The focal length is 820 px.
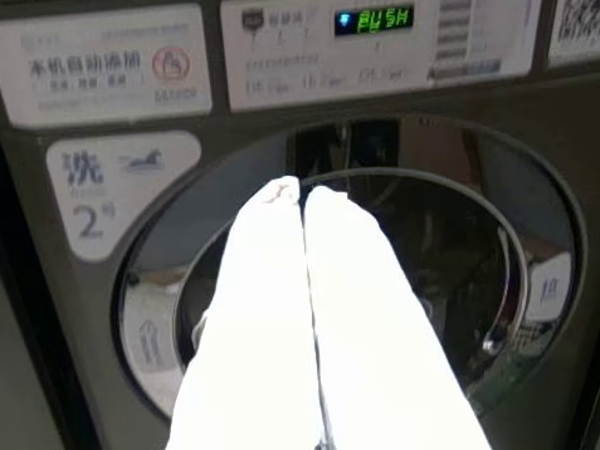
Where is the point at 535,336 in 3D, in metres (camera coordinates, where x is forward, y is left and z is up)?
(1.066, -0.295, -0.141)

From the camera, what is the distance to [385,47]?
2.519 feet

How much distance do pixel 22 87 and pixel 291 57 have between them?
0.249 meters

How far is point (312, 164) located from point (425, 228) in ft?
0.568

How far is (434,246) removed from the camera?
0.960m

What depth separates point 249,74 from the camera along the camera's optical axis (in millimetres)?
766

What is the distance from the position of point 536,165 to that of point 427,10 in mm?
237

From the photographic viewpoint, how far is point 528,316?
1.040 metres

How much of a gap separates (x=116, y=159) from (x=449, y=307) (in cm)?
45.6

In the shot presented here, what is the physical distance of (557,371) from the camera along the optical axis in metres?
1.135

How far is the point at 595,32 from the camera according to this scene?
2.640 feet

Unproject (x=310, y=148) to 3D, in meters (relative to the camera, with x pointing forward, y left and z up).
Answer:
(0.833, -0.009, 0.075)

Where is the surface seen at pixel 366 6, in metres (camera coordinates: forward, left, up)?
(0.741, -0.057, 0.190)

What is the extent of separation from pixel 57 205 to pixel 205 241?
6.37 inches

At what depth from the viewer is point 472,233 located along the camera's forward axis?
3.134 ft

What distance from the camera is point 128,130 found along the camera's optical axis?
0.789 metres

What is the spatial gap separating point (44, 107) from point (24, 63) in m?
0.047

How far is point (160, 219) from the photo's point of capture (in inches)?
34.02
